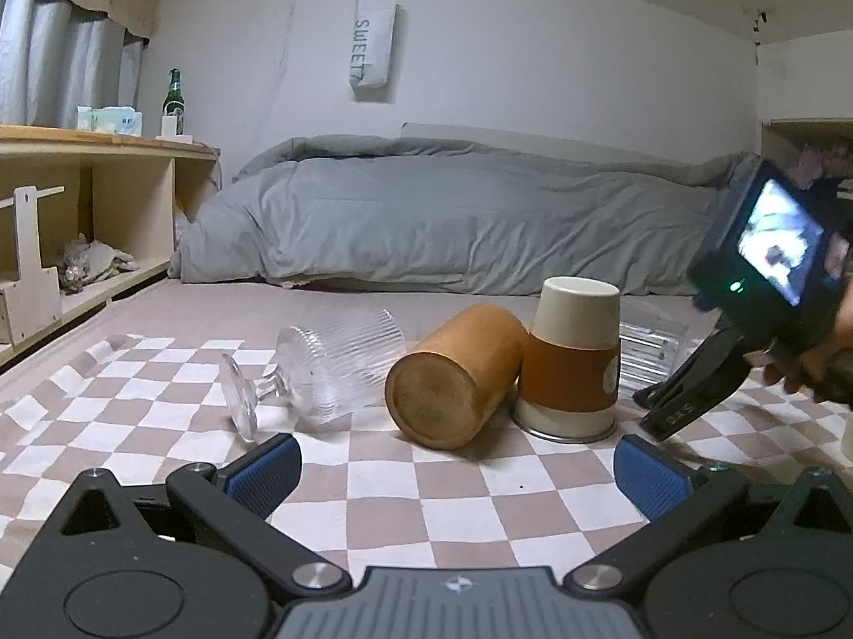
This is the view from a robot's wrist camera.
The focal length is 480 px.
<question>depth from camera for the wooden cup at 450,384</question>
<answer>0.280 meters.</answer>
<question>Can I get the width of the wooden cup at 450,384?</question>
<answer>0.062 meters.</answer>
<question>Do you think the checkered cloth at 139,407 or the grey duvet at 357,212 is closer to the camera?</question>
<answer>The checkered cloth.</answer>
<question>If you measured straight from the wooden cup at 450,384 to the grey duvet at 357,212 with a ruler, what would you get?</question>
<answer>0.788 meters.</answer>
